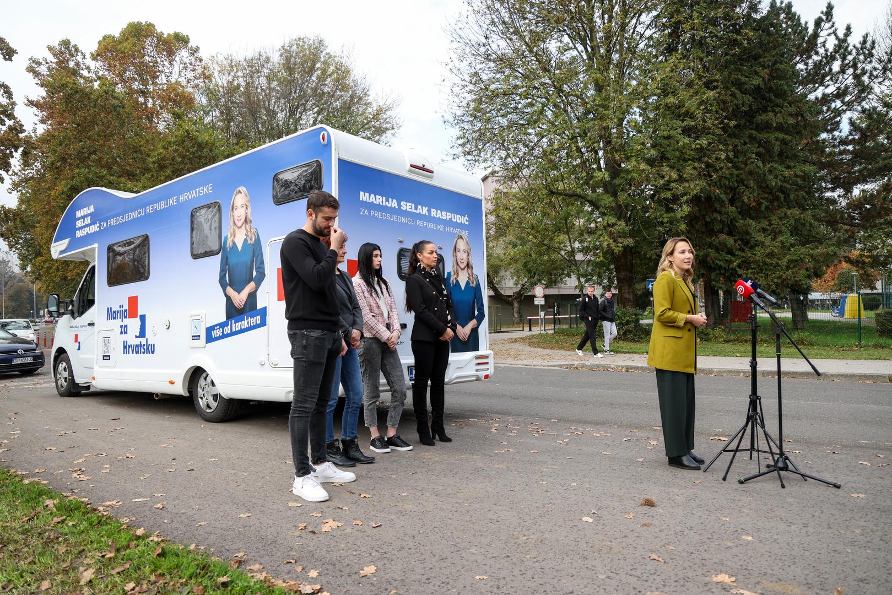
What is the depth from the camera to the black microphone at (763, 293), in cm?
476.6
